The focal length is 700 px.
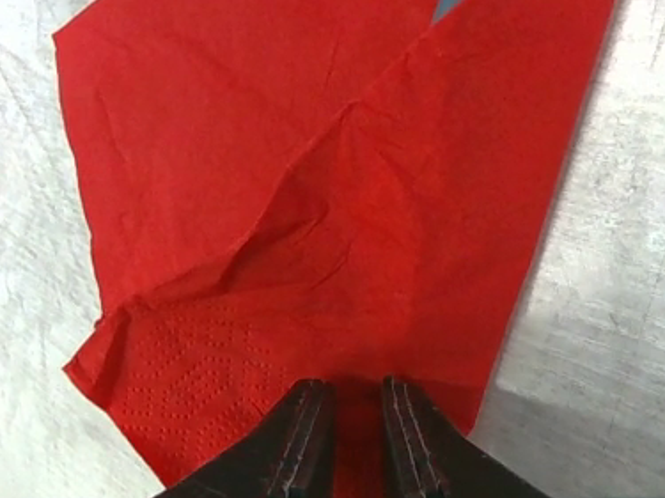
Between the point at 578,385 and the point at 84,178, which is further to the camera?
the point at 84,178

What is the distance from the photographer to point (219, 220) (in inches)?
7.82

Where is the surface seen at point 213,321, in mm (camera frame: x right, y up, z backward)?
(-25, -16, -151)

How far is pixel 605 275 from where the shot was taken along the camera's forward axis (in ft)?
0.440

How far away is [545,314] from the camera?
5.61 inches

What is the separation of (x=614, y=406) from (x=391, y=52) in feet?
0.293

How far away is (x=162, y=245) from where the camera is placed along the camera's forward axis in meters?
0.217

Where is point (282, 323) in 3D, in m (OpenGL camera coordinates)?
(-0.011, -0.016, -0.151)

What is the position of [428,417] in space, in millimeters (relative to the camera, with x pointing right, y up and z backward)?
(16, -28, -113)

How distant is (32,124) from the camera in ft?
0.867

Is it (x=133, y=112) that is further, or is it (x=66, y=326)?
(x=66, y=326)

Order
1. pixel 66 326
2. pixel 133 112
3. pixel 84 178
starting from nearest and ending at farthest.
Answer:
pixel 133 112 → pixel 84 178 → pixel 66 326

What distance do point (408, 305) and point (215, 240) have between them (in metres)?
0.075

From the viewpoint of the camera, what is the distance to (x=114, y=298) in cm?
23.3

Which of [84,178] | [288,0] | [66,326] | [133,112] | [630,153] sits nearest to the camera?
[630,153]

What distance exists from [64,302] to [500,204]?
183mm

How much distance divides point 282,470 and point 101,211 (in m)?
0.166

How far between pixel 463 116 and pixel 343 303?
0.151 ft

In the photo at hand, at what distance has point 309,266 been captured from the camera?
0.489 feet

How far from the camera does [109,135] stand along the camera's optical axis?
0.751 ft

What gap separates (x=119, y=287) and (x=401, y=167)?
0.129m

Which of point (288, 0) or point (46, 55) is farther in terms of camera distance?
point (46, 55)

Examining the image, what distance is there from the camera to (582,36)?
0.128 meters
